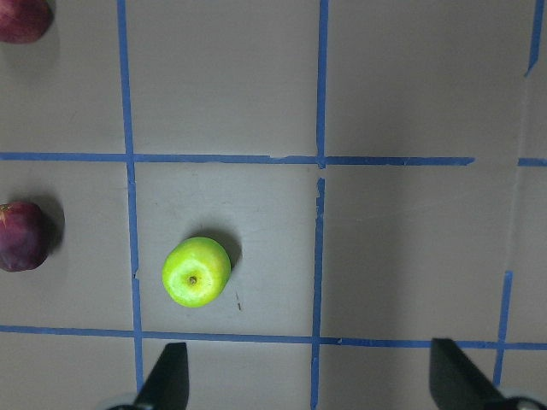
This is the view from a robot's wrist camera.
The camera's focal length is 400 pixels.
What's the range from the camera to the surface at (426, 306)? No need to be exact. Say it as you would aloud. Five hundred eleven millimetres
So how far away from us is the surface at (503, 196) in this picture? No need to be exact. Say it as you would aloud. Four hundred eighty-four millimetres
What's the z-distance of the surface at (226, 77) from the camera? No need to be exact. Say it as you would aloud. Four hundred seventy-six millimetres
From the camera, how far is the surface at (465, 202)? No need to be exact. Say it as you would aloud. Four hundred eighty-seven millimetres
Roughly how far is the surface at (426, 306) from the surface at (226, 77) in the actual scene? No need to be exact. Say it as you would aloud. Three hundred eighty-two millimetres
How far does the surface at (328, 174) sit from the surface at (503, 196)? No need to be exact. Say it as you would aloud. Two hundred fifteen millimetres
